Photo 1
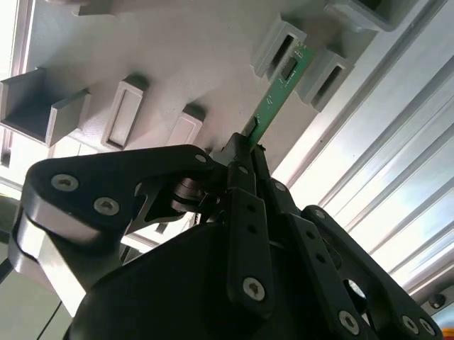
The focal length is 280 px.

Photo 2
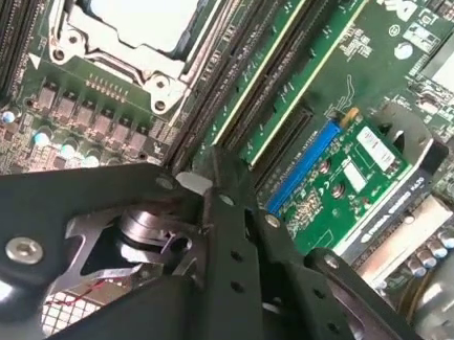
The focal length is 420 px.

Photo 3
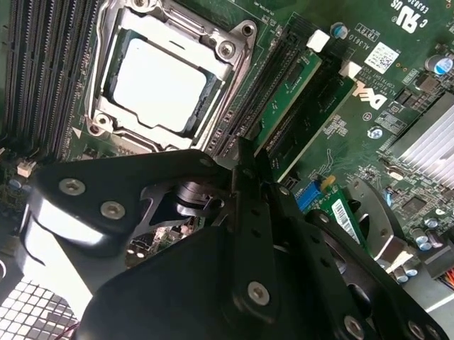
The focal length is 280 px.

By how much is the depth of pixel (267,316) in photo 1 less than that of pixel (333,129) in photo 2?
16.3 centimeters
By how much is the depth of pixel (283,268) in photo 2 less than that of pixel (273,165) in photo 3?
5.8 centimeters
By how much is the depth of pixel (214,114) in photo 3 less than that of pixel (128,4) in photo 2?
2.7 centimeters
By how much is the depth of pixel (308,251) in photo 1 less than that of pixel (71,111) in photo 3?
8.6 centimeters
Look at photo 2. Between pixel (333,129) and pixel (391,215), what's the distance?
6.3 centimeters
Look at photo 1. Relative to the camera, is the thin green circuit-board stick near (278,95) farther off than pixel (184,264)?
yes
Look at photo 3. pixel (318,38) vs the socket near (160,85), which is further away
the socket near (160,85)
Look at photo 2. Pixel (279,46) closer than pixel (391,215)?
no
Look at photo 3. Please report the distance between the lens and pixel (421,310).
8.9 centimeters
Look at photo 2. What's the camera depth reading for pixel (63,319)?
22.3 centimeters
